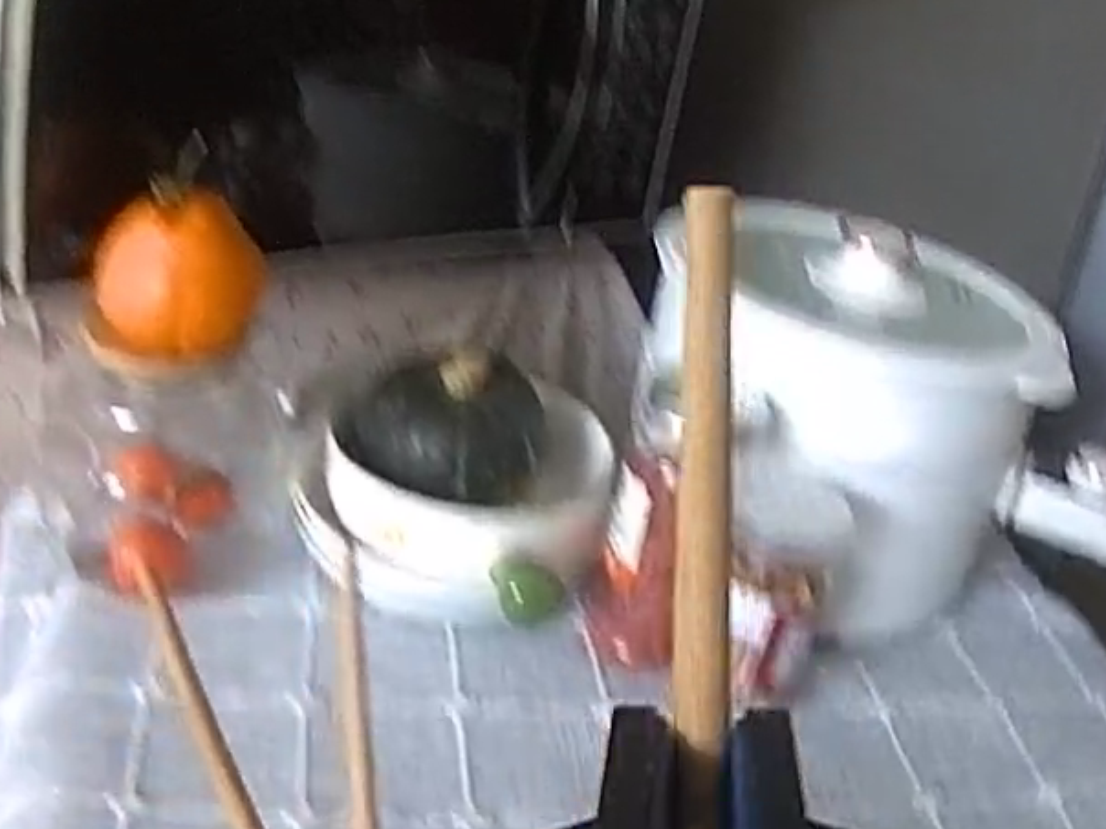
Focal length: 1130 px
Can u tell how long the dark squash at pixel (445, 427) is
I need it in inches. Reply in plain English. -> That's around 4.2 in.
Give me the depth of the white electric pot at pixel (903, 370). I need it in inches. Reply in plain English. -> That's 20.7 in.
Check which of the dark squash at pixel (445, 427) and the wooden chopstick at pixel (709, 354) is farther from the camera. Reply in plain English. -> The dark squash is further away.
